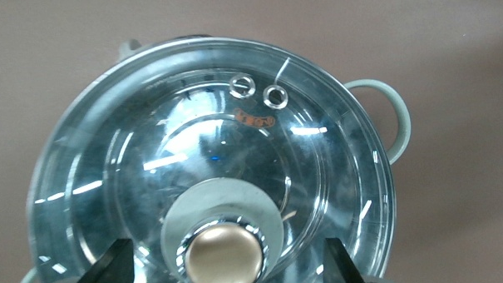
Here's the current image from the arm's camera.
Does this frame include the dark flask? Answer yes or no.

No

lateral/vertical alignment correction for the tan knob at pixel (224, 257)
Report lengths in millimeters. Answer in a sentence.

The lateral and vertical move bringing the gripper in line with the tan knob at pixel (224, 257) is 2 mm left and 4 mm down.

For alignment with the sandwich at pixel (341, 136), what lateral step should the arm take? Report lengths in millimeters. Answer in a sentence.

I'd need a view that shows the sandwich, and this one doesn't.

